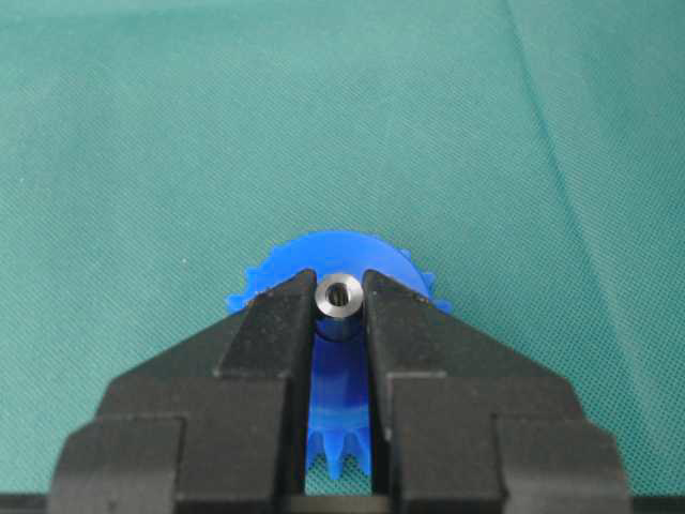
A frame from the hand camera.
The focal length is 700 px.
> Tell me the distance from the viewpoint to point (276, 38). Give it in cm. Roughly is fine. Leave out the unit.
27
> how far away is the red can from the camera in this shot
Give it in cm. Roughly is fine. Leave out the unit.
No red can in this image.
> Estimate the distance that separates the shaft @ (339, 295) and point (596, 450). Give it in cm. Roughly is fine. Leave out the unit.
8
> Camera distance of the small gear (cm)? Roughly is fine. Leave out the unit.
18
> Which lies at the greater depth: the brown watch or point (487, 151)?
Not found.
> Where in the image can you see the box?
Not visible.
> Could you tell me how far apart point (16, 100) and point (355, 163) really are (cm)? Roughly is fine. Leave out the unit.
13
